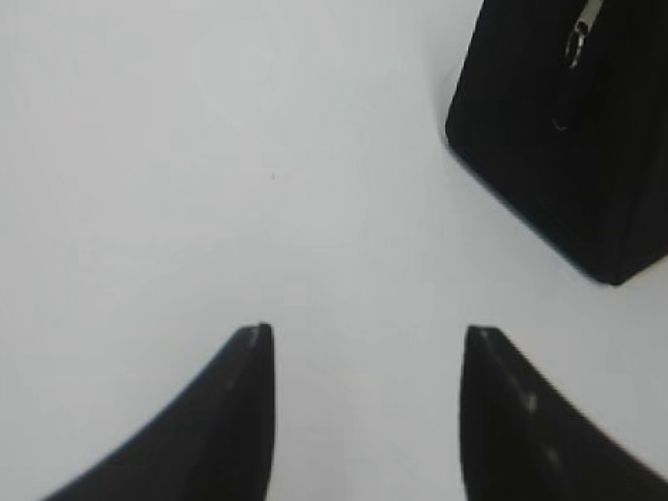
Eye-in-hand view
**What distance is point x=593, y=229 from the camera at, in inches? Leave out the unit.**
16

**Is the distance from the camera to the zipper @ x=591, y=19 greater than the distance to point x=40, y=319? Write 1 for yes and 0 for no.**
0

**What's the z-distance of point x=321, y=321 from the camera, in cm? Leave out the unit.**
41

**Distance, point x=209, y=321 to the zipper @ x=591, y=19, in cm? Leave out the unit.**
27

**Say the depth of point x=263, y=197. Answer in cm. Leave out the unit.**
47

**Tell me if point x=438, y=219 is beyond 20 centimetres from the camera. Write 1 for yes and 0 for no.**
1

